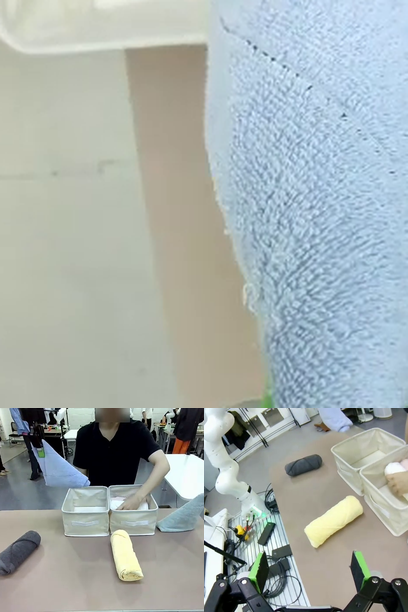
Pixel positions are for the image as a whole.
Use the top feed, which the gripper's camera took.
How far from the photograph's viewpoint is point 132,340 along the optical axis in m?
1.739

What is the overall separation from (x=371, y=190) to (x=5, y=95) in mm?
1530

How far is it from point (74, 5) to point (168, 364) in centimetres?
141.7

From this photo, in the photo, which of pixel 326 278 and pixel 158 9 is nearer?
pixel 326 278

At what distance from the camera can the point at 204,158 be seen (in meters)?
0.533

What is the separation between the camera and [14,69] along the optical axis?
4.903 feet

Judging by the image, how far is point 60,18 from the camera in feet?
1.454

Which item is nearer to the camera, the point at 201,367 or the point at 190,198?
the point at 190,198

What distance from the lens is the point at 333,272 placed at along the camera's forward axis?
0.115m

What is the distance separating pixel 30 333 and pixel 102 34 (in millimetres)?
1583

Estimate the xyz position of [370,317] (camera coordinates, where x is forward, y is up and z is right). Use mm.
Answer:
(112, -21, 30)

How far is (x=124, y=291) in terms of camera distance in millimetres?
1674

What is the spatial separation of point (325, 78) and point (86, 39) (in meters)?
0.290

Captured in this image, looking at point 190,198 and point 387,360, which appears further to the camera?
point 190,198

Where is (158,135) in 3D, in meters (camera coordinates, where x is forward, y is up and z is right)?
(0.532, 0.057, -0.039)

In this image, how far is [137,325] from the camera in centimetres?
171.1

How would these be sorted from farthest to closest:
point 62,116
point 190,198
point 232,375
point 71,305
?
point 71,305 → point 62,116 → point 232,375 → point 190,198

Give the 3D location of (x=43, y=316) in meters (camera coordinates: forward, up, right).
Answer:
(1.777, -0.322, -0.468)

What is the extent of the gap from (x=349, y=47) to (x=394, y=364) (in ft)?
0.203

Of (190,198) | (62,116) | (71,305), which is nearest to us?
(190,198)

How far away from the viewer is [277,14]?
125 mm

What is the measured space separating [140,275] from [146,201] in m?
1.107

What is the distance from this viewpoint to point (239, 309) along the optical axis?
583 millimetres
